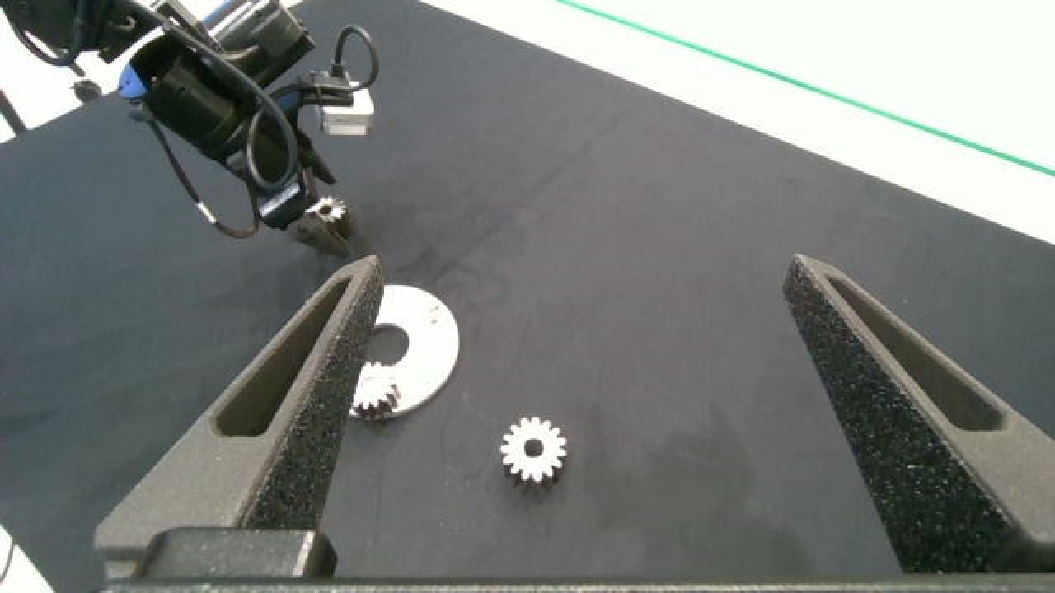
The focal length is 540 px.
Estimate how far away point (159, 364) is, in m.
0.493
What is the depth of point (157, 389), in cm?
47.8
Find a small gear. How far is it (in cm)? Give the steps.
Pixel: (533, 450)
Opposite edges: (529, 485), (538, 420)
Size in the image = sqrt((538 - 529)**2 + (485 - 420)**2) = 66 px
Actual size ~ 5.0 cm
Distance from the camera = focal length * actual size / size in the image = 540 * 5.0 / 66 = 40.9 cm
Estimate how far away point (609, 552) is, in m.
0.399
